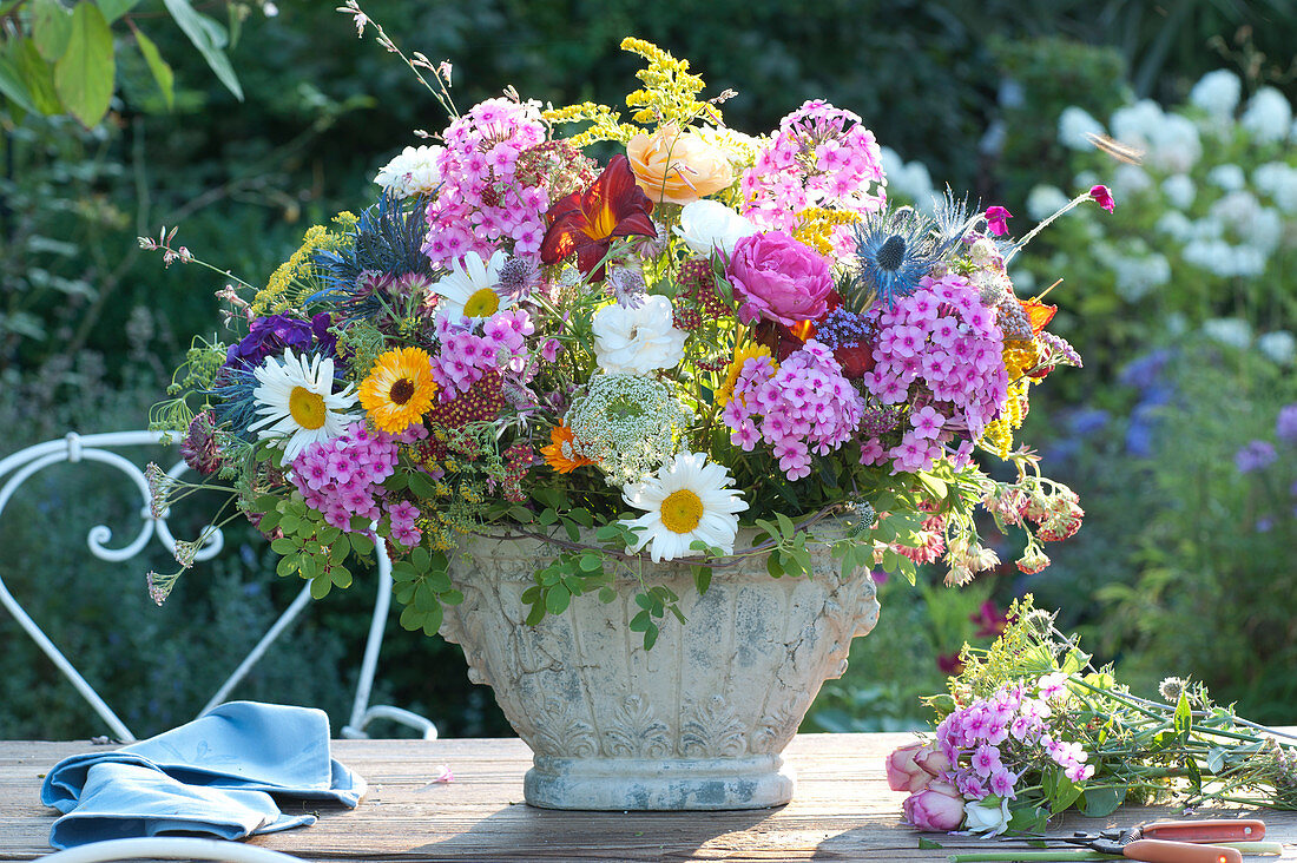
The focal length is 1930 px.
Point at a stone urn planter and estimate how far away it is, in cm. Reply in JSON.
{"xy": [666, 687], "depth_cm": 131.3}
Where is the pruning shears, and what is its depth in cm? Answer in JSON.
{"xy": [1176, 840], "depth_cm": 126.1}
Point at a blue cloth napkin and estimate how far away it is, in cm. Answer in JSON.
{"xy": [202, 779], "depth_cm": 137.9}
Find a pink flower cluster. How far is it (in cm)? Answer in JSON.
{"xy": [935, 373], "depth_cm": 123.6}
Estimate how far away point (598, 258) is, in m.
1.279
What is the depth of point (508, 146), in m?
1.296
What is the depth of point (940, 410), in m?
1.275
